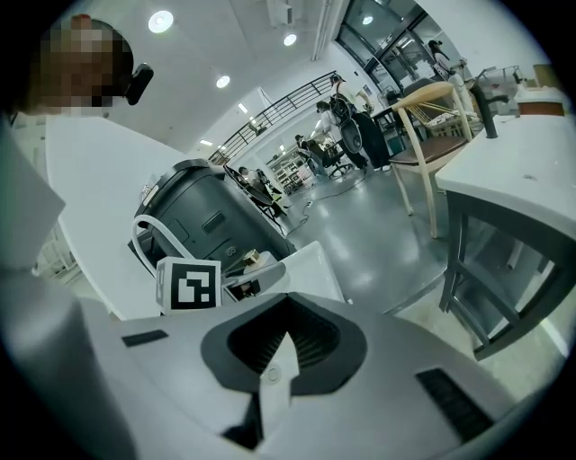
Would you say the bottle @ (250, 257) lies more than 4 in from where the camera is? Yes
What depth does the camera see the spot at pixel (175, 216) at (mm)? Roughly 564 mm from the viewpoint.
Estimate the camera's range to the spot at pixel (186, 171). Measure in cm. I'd estimate 53.2 cm.
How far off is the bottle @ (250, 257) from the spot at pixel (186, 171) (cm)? 59.9 cm
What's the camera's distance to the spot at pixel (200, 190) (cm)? Somewhere near 57.3 cm.
